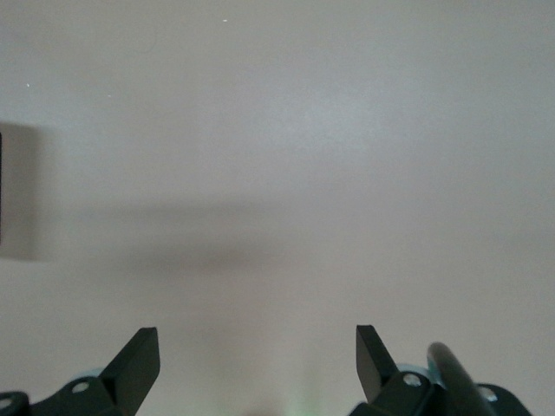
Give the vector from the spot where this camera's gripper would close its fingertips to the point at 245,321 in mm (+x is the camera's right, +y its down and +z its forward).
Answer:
(-56, 163, 499)

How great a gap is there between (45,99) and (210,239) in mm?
383

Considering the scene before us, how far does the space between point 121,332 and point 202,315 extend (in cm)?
16.6

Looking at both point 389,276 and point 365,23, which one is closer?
point 365,23

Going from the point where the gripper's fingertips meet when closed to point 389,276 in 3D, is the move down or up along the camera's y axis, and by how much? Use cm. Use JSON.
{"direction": "down", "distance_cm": 7.0}

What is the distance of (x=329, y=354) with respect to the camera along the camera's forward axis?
67.8cm

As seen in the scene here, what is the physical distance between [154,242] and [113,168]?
155 millimetres

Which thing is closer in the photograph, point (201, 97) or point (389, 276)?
point (201, 97)

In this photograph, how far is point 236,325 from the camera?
2.178ft

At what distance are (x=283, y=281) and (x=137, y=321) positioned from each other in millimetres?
300

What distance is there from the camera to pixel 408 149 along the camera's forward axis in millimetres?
614

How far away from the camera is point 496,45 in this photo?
0.59 meters

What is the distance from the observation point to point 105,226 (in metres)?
0.63

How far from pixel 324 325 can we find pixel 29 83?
70.0cm

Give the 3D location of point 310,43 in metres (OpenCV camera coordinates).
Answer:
(0.053, -0.289, 0.582)

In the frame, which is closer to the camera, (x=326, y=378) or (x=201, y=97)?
(x=201, y=97)

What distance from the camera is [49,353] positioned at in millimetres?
667

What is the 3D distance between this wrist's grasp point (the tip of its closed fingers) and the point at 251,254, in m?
0.48

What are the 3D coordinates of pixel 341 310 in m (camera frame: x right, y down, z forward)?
(0.121, 0.200, 0.662)

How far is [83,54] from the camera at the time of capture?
0.58m

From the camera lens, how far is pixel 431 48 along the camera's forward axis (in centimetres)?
58.6

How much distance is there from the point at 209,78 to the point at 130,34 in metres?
0.15

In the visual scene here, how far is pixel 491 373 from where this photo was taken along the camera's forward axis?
689mm

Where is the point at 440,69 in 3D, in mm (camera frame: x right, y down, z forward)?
(287, -248, 591)

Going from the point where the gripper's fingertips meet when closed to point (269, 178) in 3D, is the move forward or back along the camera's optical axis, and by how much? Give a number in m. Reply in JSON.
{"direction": "forward", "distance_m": 0.454}
